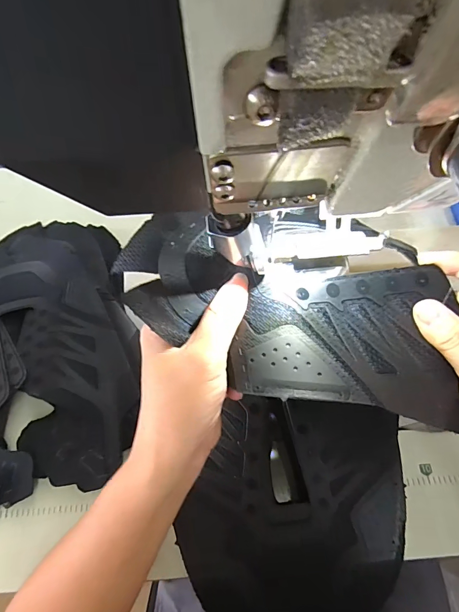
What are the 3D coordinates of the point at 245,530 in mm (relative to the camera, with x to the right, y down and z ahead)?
(12, 170, 250)

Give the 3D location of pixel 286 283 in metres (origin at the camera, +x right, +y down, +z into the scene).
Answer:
(0.034, -0.011, 0.215)

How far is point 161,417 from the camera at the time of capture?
18.6 cm

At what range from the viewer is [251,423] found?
0.285 meters

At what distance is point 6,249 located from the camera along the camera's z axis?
0.469 metres

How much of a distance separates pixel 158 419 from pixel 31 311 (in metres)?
0.279

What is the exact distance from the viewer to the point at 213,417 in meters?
0.190

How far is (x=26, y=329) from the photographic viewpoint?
0.386 metres

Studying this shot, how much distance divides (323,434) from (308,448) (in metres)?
0.017

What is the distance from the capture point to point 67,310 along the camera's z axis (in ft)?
1.303

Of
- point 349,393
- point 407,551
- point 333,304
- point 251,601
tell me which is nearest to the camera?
point 349,393

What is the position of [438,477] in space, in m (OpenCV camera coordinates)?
(0.205, 0.169, 0.326)

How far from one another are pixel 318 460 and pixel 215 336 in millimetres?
150

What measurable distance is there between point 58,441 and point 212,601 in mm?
197

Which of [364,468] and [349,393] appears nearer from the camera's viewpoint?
[349,393]

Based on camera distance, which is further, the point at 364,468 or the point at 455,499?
the point at 455,499

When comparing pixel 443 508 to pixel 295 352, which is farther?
pixel 443 508

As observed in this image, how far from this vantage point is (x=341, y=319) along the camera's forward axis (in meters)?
0.210

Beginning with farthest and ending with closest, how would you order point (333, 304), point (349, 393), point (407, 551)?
point (407, 551), point (333, 304), point (349, 393)

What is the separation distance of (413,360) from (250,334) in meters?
0.102

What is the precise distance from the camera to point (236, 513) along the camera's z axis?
0.840 feet

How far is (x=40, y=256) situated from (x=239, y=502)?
36.0cm

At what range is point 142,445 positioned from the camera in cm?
19.2
